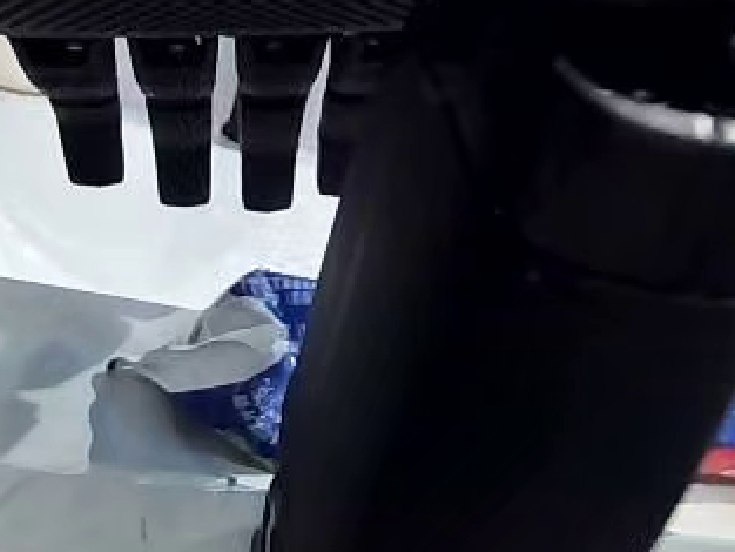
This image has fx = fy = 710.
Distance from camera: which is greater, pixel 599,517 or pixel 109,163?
pixel 109,163
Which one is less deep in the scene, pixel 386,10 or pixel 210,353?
pixel 386,10
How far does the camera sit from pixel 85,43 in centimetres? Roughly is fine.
approximately 10 cm
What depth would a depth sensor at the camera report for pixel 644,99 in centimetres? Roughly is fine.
approximately 4 cm
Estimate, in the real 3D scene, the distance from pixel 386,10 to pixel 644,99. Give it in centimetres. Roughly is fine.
approximately 4 cm
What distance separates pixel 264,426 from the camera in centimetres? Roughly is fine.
approximately 13 cm
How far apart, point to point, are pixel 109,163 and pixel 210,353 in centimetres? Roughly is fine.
approximately 5 cm
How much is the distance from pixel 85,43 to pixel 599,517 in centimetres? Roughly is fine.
approximately 9 cm
